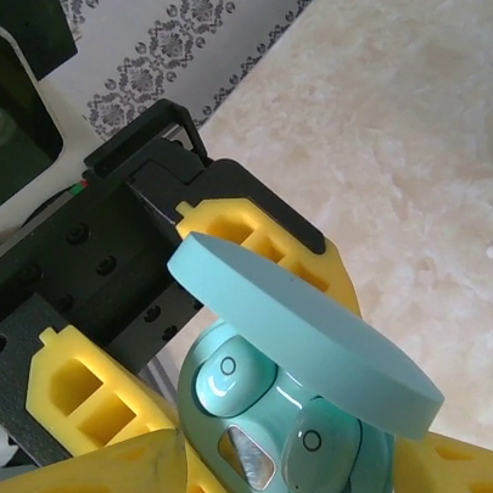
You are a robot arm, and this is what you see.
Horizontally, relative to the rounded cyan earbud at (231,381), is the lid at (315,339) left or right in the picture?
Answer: right
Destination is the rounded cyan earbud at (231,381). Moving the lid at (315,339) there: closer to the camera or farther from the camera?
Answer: farther
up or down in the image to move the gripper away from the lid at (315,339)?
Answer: down
